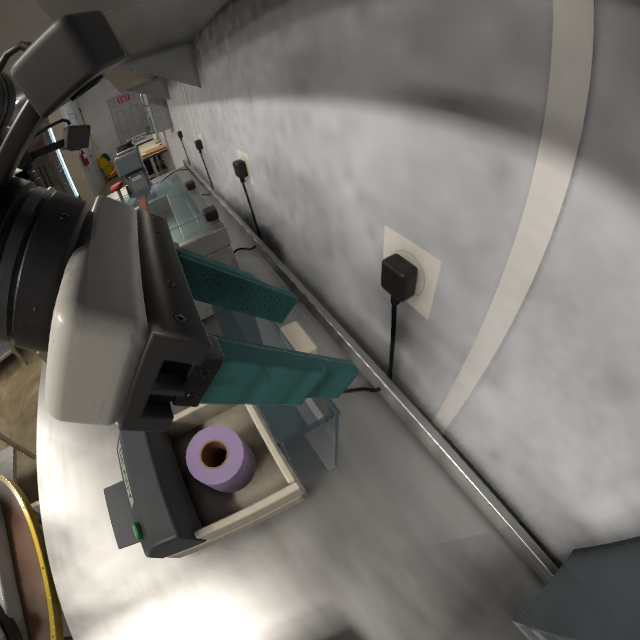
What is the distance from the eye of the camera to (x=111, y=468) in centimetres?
38.9

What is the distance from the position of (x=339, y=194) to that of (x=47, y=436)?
2.450 feet

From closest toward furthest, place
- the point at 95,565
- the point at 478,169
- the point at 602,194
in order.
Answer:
1. the point at 602,194
2. the point at 478,169
3. the point at 95,565

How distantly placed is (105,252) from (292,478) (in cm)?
29.9

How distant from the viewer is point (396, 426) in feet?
1.373

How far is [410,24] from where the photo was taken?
5.15 inches

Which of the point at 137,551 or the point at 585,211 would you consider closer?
the point at 585,211

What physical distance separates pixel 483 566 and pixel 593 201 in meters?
0.424

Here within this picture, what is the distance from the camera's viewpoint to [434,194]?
215 millimetres

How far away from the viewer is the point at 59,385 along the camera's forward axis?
60mm

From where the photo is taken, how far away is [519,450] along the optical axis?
0.241 m

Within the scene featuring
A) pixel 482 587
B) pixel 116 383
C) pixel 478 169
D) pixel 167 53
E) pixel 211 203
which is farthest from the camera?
pixel 211 203

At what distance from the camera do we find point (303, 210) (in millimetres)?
451

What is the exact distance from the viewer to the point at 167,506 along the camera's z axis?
0.249 m

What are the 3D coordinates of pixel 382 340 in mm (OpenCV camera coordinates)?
(90, 29, 422)

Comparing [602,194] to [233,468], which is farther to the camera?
[233,468]

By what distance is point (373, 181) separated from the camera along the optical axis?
0.896 feet

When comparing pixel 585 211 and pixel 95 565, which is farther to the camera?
pixel 95 565

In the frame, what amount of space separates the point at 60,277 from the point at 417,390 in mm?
406

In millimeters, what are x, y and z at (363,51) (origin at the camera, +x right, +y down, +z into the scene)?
(37, -230, 181)

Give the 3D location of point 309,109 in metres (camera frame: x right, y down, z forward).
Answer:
(-0.013, -0.251, 0.294)

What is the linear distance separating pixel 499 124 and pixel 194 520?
47.3 cm

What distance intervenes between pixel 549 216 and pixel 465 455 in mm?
328
